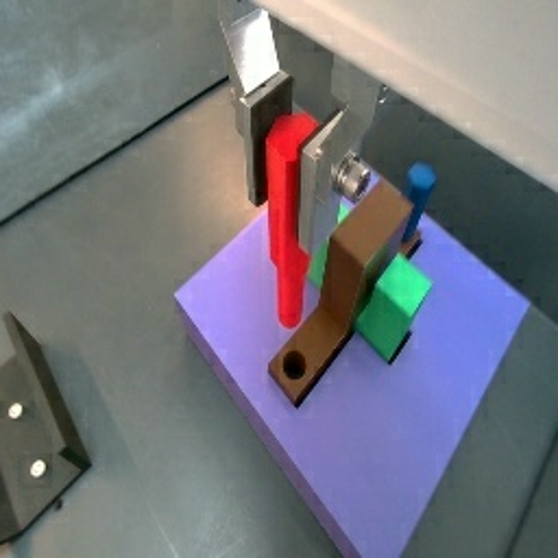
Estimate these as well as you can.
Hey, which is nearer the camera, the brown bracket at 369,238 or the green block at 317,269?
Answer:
the brown bracket
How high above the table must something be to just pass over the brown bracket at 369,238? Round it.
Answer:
approximately 13 cm
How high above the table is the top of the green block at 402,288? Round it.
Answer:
approximately 11 cm
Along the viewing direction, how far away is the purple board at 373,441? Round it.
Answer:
approximately 25 cm
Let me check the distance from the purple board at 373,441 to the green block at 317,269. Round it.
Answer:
approximately 11 cm
